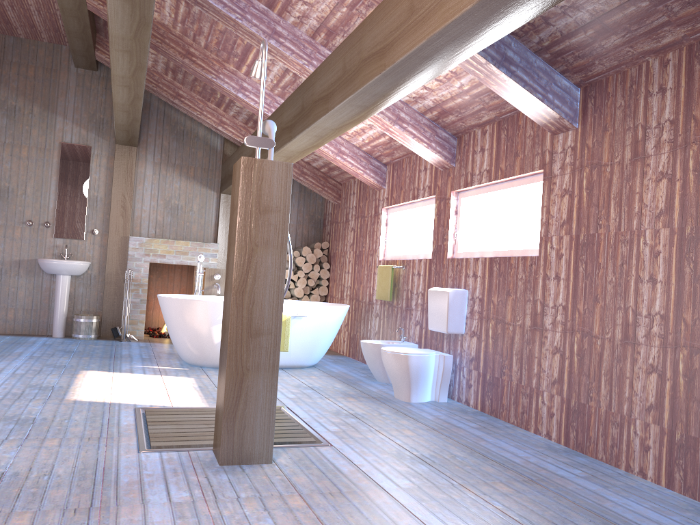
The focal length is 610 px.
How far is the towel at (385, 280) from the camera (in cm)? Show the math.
Endpoints: (385, 265), (383, 300)
True size ≈ 36.6 cm
Size in pixels = sqrt((385 - 383)^2 + (300 - 265)^2) = 35 px
Depth = focal length * true size / size in pixels = 610 * 36.6 / 35 = 637.9 cm
